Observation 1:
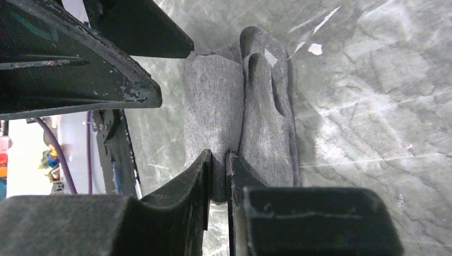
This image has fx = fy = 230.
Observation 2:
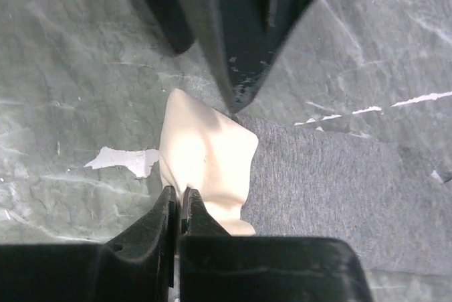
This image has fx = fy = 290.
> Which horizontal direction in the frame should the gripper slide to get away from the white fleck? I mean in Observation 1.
left
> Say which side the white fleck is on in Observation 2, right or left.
left
